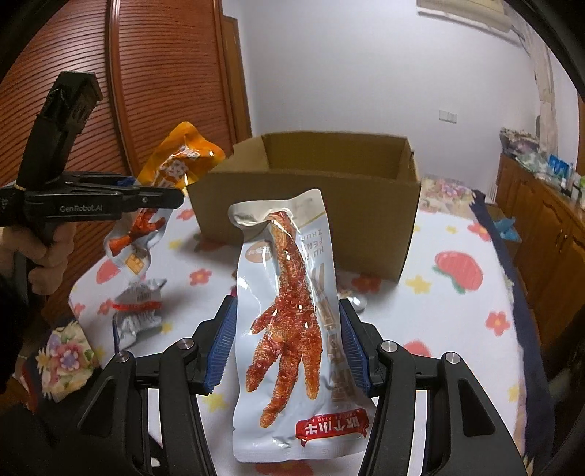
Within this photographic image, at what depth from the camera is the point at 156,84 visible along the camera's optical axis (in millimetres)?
696

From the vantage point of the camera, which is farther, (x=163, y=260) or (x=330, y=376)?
(x=163, y=260)

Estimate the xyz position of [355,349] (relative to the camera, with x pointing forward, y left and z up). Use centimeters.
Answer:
(8.0, -2.8, -4.3)

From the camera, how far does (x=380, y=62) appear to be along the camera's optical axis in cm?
131.8

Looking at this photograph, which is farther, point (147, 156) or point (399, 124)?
point (399, 124)

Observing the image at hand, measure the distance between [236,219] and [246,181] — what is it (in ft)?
0.36

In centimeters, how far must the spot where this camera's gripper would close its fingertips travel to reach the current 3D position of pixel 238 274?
3.5

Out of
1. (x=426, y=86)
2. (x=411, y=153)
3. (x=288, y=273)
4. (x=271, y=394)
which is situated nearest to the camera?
(x=271, y=394)

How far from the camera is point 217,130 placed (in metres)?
1.13

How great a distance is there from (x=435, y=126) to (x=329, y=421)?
7.019 ft

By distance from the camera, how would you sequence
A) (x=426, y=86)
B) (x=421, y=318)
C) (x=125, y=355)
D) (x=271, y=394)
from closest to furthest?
(x=125, y=355), (x=271, y=394), (x=421, y=318), (x=426, y=86)

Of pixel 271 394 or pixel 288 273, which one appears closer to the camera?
pixel 271 394

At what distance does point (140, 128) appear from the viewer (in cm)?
71.6

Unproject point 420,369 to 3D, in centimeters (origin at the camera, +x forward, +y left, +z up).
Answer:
(6.4, -5.0, -4.8)

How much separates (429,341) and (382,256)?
4.12 inches

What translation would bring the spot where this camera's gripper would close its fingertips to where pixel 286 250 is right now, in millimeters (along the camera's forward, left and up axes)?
(3, 1, 32)

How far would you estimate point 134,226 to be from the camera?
183 millimetres

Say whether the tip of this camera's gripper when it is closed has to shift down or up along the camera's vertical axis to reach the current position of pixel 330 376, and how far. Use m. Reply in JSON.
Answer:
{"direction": "down", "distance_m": 0.028}

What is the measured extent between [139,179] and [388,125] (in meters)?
2.03

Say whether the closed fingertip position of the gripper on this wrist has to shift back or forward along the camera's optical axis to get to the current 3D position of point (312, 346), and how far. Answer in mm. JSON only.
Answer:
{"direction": "back", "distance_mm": 27}

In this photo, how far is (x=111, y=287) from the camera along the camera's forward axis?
0.28 metres

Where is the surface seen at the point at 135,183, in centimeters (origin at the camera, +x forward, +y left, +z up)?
(17.6, 14.6, 5.7)

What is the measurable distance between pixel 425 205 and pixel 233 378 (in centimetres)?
110.7

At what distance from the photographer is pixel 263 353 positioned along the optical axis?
3.94 inches

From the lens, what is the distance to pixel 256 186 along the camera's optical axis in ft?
0.79

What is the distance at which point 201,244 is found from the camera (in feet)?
1.16

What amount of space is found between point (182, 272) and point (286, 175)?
203 mm
